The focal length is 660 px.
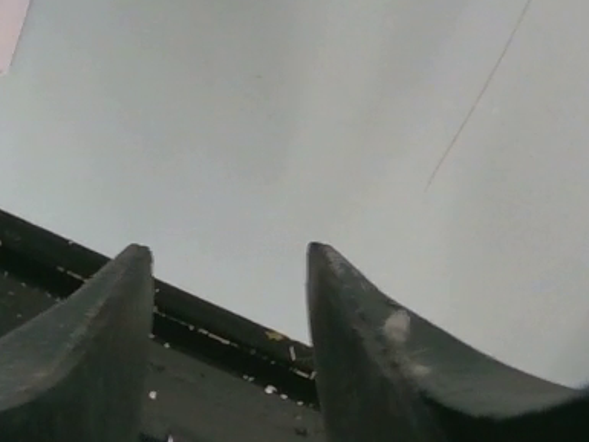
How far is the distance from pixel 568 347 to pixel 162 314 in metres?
0.190

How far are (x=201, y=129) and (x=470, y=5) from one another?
0.125 m

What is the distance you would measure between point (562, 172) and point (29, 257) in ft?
0.828

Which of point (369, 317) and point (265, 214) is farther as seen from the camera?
point (265, 214)

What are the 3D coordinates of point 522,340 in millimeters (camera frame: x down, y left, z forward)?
(54, -103, 314)

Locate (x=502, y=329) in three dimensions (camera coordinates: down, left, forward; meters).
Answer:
(0.049, -0.094, 0.313)

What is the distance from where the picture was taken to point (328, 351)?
0.378ft

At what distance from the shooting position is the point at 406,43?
0.903 ft

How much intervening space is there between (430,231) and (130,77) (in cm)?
15.1

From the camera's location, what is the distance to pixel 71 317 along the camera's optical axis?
0.097 m

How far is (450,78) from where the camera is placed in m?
0.279

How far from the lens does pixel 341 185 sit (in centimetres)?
29.7

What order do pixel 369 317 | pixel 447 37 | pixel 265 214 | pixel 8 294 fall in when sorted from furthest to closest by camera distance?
pixel 8 294, pixel 265 214, pixel 447 37, pixel 369 317

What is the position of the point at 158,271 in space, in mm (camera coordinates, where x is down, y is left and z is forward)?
(24, 67, 319)

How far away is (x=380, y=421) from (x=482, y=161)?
0.754 ft

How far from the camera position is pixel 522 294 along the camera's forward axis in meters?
0.307

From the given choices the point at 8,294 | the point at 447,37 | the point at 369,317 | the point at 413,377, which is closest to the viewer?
the point at 413,377

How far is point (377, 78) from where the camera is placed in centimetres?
28.1

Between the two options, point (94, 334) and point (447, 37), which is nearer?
point (94, 334)

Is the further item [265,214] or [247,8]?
[265,214]

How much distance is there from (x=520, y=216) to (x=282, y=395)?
0.142 meters

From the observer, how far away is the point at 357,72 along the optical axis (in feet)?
0.921

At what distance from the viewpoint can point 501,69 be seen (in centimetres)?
27.6
